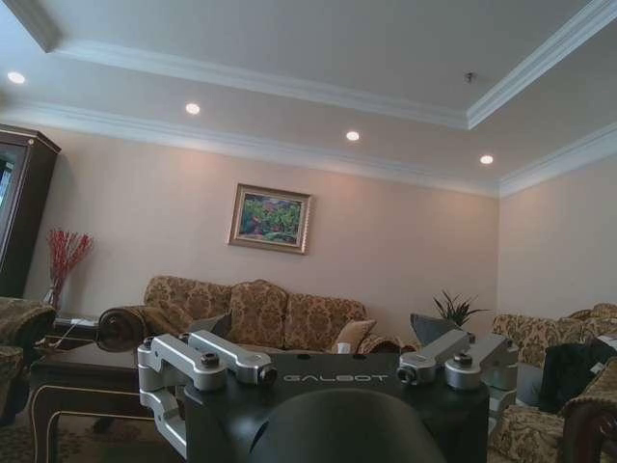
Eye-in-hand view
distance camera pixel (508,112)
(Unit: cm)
293.7
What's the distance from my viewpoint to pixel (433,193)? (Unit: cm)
417.6
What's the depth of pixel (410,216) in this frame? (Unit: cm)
408.5
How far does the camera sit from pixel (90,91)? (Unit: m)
3.373
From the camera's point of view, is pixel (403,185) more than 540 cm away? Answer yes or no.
No
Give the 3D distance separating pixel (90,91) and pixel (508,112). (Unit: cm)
358.3
